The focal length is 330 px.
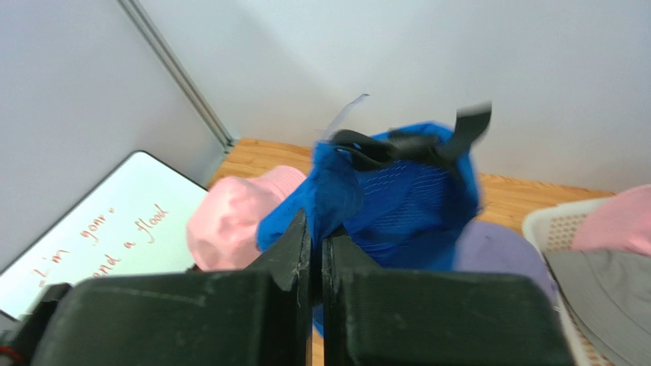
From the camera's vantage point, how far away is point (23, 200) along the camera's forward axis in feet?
2.141

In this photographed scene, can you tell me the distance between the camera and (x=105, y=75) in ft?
2.408

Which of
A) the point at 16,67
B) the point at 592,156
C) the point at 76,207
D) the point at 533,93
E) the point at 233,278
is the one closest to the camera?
the point at 233,278

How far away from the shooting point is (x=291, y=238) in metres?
0.108

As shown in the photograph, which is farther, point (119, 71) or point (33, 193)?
point (119, 71)

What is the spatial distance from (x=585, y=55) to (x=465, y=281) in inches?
22.12

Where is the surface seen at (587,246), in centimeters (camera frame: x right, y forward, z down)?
(42.4, 51.6, 10.3)

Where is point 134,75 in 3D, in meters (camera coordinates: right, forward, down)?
(-0.453, 0.787, -0.256)

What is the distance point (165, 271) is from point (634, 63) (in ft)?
2.895

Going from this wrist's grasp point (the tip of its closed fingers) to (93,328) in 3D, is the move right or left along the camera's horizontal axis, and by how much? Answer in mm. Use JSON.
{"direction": "left", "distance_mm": 21}

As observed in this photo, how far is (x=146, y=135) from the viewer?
84.5cm

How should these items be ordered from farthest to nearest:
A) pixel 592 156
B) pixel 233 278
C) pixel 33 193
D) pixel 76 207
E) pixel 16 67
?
pixel 76 207
pixel 33 193
pixel 16 67
pixel 592 156
pixel 233 278

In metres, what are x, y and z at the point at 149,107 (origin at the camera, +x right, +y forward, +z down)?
(-0.442, 0.837, -0.192)

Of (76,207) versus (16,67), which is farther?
(76,207)

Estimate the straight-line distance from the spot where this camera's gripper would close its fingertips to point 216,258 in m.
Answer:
0.437

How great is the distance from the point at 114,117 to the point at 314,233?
2.742ft

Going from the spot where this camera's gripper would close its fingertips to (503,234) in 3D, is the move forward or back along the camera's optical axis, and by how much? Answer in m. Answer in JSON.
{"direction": "forward", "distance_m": 0.221}

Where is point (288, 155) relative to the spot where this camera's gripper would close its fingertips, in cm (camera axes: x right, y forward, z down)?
(-9.0, 76.6, -8.9)

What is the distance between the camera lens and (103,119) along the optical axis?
2.456ft

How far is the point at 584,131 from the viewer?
0.528 metres

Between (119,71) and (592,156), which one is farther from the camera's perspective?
(119,71)

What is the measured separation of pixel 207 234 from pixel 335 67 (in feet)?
1.290

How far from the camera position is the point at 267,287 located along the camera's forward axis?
39 mm

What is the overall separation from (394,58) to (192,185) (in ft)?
1.855

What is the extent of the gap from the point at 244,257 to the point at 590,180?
0.638 m

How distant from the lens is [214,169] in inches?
40.58

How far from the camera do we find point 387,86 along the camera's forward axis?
62.6 cm
